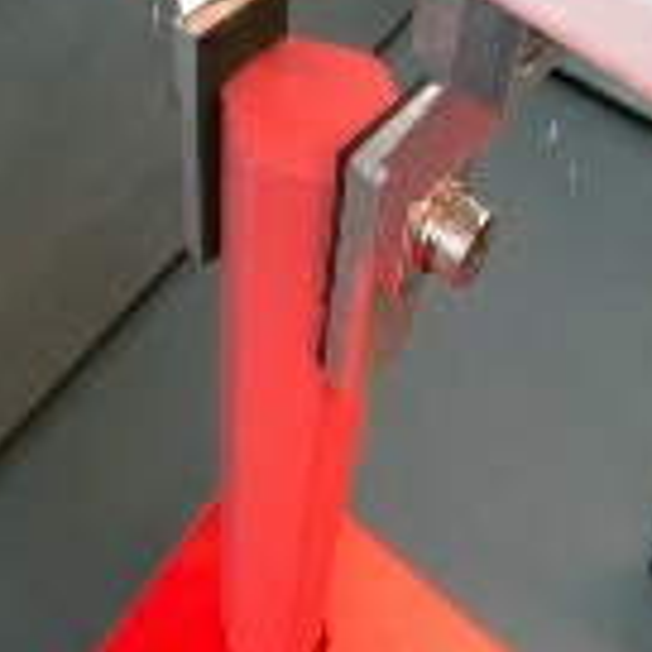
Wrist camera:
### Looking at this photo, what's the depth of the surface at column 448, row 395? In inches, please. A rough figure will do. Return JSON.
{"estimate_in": 14}

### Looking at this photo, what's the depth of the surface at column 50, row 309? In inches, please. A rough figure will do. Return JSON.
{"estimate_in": 13}

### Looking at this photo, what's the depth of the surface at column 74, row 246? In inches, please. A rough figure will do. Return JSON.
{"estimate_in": 14}

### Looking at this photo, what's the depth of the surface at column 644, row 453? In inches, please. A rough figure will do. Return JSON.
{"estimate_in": 14}

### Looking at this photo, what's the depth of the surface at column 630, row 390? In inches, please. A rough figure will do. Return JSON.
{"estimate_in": 15}

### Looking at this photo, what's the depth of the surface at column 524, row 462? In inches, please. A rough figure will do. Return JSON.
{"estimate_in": 14}

